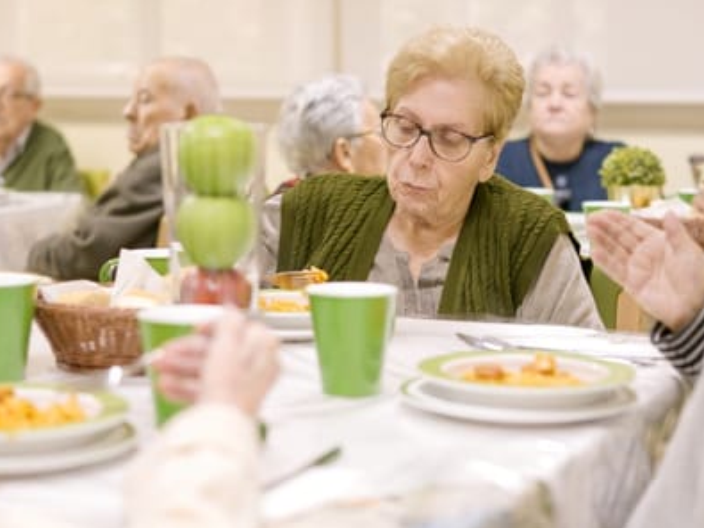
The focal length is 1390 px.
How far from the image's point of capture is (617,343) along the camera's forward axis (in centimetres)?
196

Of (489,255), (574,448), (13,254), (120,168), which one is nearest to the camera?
(574,448)

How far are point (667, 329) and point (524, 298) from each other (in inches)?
25.5

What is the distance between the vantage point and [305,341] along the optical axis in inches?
74.5

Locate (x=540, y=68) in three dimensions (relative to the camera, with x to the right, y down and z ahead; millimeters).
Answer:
(730, -754, 5387)

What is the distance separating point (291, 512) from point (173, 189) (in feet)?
1.66

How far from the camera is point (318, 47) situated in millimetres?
6165

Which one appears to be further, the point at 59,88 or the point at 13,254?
the point at 59,88

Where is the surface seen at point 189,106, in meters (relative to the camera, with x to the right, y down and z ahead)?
(-0.56, -0.54, 4.77)

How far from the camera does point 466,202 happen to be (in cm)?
248

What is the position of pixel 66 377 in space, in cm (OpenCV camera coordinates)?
(-35, 14, 168)

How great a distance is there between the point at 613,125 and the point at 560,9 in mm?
534

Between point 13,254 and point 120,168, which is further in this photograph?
point 120,168

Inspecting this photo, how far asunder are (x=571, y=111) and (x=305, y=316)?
11.5ft

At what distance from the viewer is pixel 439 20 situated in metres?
6.01

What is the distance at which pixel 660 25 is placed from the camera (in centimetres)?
561

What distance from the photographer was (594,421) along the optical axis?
1.50 m

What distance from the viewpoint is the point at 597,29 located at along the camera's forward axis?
5.73 metres

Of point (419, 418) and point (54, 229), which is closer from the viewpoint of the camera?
point (419, 418)

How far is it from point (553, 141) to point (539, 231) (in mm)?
2847

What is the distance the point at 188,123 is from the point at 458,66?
3.25 ft

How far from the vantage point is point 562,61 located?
211 inches

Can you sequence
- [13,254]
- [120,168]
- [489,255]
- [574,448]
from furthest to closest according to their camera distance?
1. [120,168]
2. [13,254]
3. [489,255]
4. [574,448]
